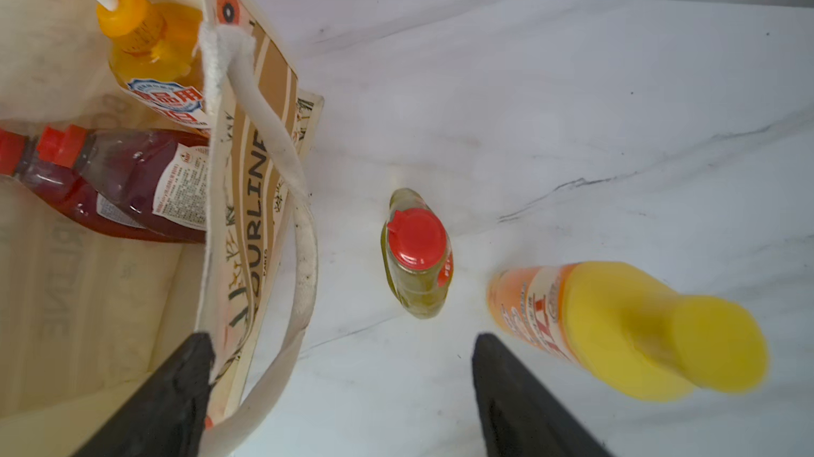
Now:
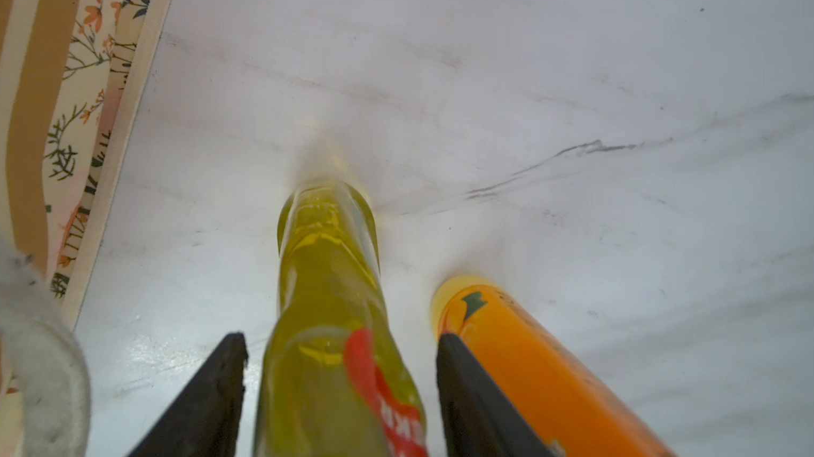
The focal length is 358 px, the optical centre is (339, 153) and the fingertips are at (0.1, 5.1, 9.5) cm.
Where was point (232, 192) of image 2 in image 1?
[350, 228]
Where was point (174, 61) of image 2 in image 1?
[317, 160]
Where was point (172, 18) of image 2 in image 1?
[316, 138]
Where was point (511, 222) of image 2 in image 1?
[532, 236]
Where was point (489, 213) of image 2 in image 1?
[516, 230]
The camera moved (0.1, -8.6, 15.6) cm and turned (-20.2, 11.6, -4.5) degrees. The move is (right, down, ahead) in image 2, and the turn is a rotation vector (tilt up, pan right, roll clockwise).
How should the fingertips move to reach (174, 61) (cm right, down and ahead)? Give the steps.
In image 1: (317, 160)
Lens distortion: small
With the camera's turn undone = (317, 160) rotated by (20.2, -11.6, 4.5) degrees = (243, 22)
Shift in x = 243 - 174 = 69 px
Pixels from centre = 243 - 339 = -96 px
Depth = (focal length · move right - pixels from centre · move ahead) / shift = (358 · 0.1 - (-96) · 15.6) / 69 = (35.8 - (-1497.6)) / 69 = 1533.4 / 69 = 22.2 cm
Right of the camera ≈ -10.3 cm
Down from the camera ≈ -5.3 cm
From the fingertips = (right, down, depth) - fingertips = (-10.3, -5.3, 22.2) - (0.1, 5.1, 9.5) = (-10.4, -10.4, 12.7) cm
If I closed now, would that point be between the fingertips? no
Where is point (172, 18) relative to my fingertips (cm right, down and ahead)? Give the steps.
In image 1: (316, 138)
Lens distortion: small
With the camera's turn undone = (316, 138) rotated by (20.2, -11.6, 4.5) degrees = (242, -5)
Shift in x = 242 - 172 = 70 px
Pixels from centre = 242 - 339 = -97 px
Depth = (focal length · move right - pixels from centre · move ahead) / shift = (358 · 0.1 - (-97) · 15.6) / 70 = (35.8 - (-1513.2)) / 70 = 1549 / 70 = 22.1 cm
Right of the camera ≈ -10.3 cm
Down from the camera ≈ -7.8 cm
From the fingertips = (right, down, depth) - fingertips = (-10.3, -7.8, 22.1) - (0.1, 5.1, 9.5) = (-10.4, -12.9, 12.6) cm
If I closed now, would that point be between the fingertips? no
